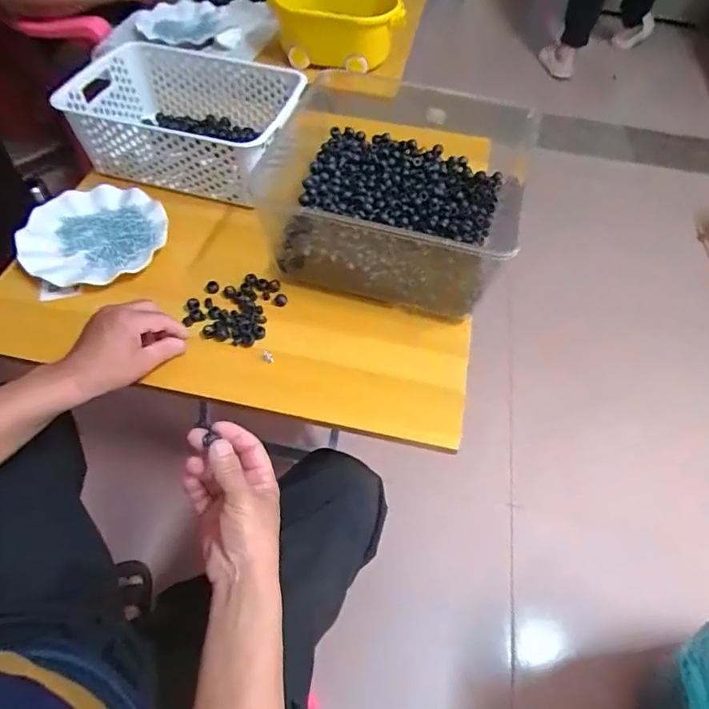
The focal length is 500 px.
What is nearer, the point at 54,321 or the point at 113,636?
the point at 113,636

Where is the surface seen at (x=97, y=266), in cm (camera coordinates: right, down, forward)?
(-32.8, -11.2, 64.1)

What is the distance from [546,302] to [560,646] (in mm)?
823

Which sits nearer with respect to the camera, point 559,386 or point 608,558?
point 608,558

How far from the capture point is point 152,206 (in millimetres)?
689

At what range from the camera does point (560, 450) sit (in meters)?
1.293

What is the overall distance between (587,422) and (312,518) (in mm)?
968

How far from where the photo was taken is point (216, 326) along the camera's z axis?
0.601 m

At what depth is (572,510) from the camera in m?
1.240

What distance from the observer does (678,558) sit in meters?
1.122

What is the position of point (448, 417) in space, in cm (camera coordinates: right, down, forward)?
(10.2, 6.8, 54.6)

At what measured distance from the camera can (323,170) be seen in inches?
27.63

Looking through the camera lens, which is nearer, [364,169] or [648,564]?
[364,169]

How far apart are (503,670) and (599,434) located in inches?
24.47

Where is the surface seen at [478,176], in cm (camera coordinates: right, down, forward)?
(17.8, -25.5, 72.1)

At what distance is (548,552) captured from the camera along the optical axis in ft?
4.077

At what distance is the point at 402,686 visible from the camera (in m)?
0.837

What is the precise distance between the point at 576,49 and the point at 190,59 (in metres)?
1.893

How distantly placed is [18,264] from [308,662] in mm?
563

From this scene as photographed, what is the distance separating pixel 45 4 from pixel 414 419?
3.663ft

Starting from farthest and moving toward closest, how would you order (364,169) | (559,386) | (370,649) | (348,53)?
(559,386) → (348,53) → (370,649) → (364,169)

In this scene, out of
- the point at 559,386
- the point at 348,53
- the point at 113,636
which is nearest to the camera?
the point at 113,636

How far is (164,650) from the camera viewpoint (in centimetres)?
46.6
